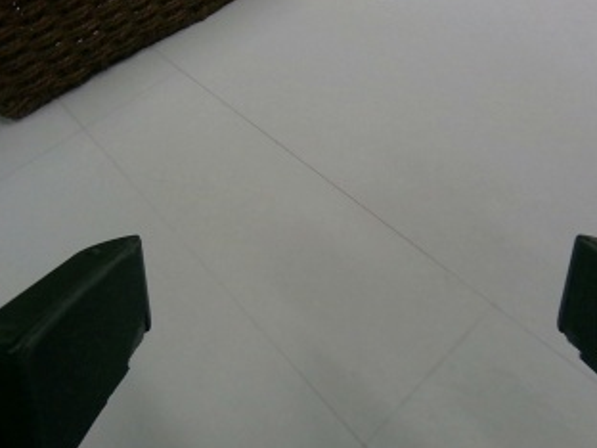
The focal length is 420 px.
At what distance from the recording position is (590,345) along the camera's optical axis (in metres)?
0.081

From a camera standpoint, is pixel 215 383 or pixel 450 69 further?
pixel 450 69

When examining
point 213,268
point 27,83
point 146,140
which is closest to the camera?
point 213,268

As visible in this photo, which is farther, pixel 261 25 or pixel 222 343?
pixel 261 25

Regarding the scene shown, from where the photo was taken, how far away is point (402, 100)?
0.293 meters

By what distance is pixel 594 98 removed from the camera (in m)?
0.266

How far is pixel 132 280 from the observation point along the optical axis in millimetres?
84

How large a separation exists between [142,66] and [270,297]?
25.7 centimetres

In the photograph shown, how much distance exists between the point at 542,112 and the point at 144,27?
32.5 centimetres

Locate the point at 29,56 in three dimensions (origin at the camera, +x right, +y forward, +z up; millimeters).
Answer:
(-208, 326, 130)

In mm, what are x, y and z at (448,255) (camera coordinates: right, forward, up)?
(81, 222, -17)

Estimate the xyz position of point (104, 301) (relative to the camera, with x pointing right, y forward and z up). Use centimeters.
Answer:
(-3.4, 7.4, -1.4)

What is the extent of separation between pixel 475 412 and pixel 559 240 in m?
0.103

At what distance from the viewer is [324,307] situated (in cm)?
21.8

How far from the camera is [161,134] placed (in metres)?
0.312

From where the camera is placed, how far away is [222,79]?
33.8cm

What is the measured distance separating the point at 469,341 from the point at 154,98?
290 millimetres

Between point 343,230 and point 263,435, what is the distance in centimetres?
11.4

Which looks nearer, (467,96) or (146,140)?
(467,96)

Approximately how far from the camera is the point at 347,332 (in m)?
0.208

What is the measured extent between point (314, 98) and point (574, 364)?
0.231 meters

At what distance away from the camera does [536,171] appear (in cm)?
24.2

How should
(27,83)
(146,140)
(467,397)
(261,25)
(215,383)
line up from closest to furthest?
1. (467,397)
2. (215,383)
3. (146,140)
4. (27,83)
5. (261,25)
